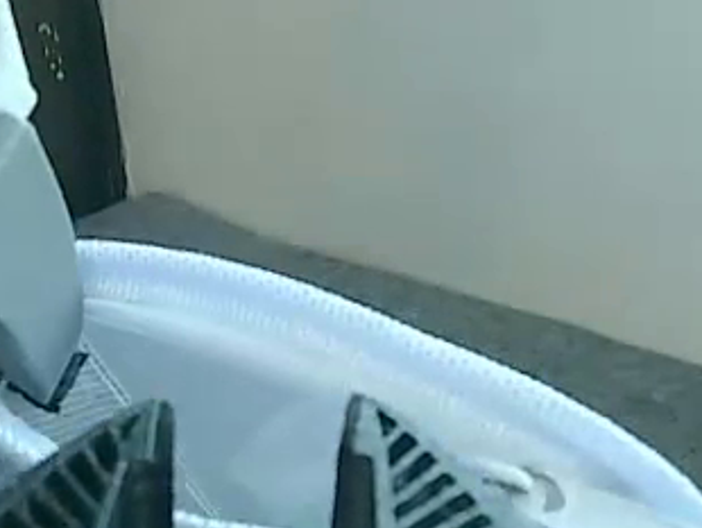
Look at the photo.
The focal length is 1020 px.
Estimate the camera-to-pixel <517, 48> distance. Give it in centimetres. about 51.6cm
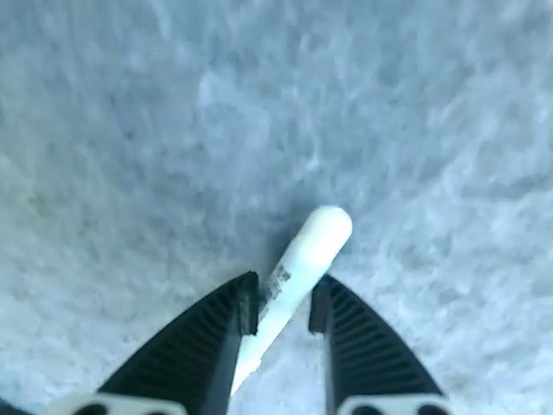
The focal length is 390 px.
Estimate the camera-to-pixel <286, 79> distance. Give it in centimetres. about 8.6cm
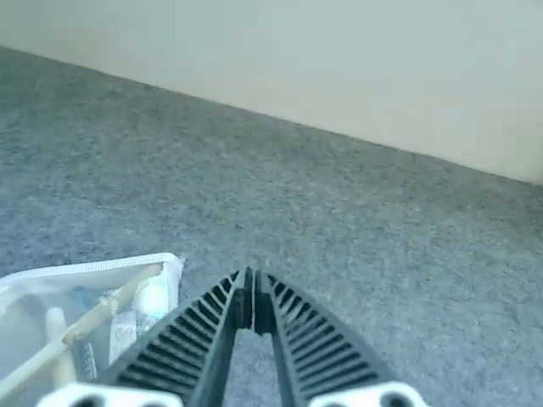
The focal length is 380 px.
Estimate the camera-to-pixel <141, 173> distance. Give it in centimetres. about 38.1cm
